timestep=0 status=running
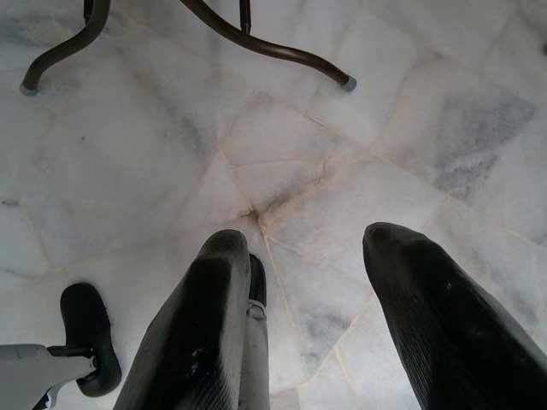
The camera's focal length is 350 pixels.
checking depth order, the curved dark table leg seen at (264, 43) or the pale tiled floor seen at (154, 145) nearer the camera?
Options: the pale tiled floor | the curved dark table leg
the curved dark table leg
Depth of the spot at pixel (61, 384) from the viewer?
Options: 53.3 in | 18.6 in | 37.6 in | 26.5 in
18.6 in
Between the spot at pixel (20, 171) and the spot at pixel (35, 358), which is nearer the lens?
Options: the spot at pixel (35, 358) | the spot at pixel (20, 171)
the spot at pixel (35, 358)
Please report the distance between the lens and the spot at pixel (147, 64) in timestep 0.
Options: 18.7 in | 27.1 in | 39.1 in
27.1 in
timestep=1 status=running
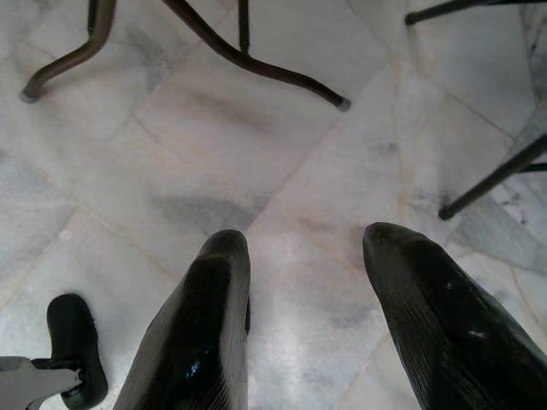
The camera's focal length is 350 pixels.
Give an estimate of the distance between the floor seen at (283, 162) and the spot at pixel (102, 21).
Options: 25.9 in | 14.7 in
14.7 in
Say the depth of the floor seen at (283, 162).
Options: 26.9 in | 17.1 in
26.9 in
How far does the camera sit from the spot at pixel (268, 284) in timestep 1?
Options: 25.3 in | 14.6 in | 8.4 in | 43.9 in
25.3 in
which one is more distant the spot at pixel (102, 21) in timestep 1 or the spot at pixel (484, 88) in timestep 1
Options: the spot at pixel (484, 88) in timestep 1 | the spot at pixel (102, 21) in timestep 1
the spot at pixel (484, 88) in timestep 1
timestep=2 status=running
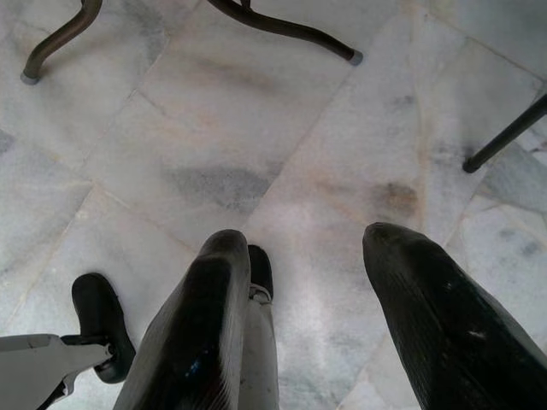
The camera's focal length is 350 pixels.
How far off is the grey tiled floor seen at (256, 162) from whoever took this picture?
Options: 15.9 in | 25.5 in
25.5 in
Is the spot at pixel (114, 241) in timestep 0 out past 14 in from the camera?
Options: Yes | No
Yes
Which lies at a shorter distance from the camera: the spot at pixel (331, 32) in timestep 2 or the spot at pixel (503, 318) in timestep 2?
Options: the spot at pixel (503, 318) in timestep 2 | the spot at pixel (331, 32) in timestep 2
the spot at pixel (503, 318) in timestep 2
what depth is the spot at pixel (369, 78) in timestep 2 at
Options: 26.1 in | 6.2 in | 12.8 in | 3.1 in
26.1 in
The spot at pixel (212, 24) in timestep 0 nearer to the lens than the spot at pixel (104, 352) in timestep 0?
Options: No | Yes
Yes
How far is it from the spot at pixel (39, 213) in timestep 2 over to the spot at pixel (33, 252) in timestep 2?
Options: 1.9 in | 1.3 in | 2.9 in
2.9 in
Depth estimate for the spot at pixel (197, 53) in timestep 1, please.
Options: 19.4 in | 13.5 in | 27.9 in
27.9 in
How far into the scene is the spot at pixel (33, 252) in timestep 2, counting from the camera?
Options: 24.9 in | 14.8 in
24.9 in
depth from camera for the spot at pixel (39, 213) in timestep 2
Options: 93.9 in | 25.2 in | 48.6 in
25.2 in
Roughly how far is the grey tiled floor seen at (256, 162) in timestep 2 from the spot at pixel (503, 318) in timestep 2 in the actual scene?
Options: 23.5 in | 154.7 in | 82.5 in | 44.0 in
23.5 in
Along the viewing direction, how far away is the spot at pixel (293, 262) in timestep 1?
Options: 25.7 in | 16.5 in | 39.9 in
25.7 in
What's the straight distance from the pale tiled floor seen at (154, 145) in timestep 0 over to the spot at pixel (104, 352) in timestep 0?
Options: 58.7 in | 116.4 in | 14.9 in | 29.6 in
14.9 in
